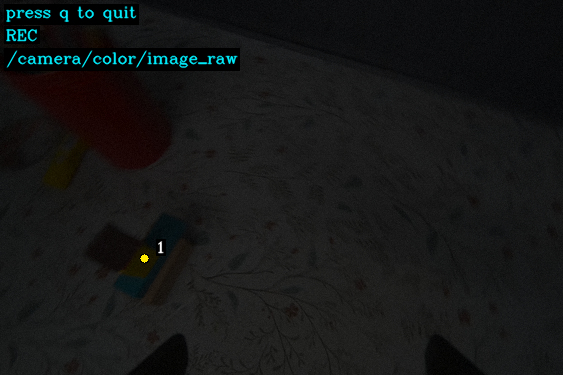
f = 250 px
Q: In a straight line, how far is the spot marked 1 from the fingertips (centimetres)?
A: 23.9 cm
